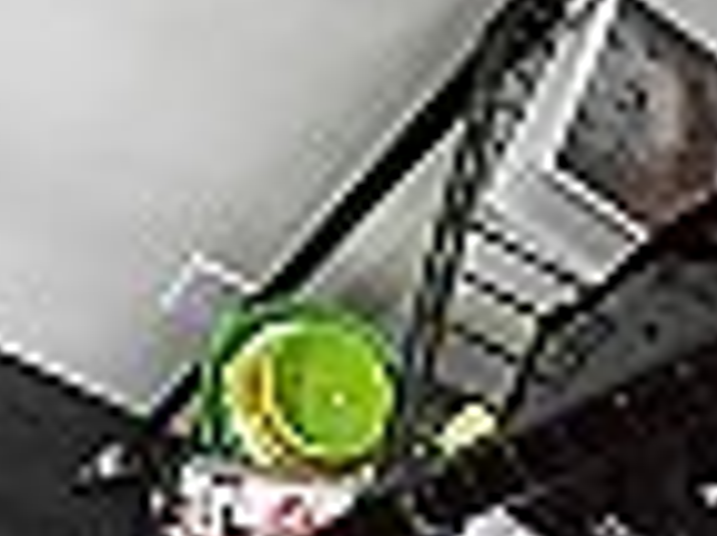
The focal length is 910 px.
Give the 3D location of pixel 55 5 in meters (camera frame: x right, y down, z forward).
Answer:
(-0.232, -0.201, 0.688)

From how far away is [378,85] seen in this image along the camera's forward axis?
0.662m

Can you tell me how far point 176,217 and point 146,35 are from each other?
197 millimetres

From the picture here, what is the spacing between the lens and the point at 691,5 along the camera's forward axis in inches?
21.93

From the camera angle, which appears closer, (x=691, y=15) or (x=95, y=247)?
(x=691, y=15)

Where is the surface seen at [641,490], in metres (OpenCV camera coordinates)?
(0.104, 0.082, 0.335)

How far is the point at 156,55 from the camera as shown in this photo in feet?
2.290

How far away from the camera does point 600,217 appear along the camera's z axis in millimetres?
421

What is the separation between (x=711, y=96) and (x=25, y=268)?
73.3cm

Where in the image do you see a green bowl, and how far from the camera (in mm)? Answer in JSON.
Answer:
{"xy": [308, 379], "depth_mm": 717}

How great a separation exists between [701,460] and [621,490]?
31 mm

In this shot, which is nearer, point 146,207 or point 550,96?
point 550,96

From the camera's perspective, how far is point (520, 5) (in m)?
0.524

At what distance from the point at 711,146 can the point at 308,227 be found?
0.391 metres

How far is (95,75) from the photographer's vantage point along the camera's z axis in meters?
0.732

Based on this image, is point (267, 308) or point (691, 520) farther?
point (267, 308)

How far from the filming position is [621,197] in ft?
1.392

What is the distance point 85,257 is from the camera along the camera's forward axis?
0.922 meters
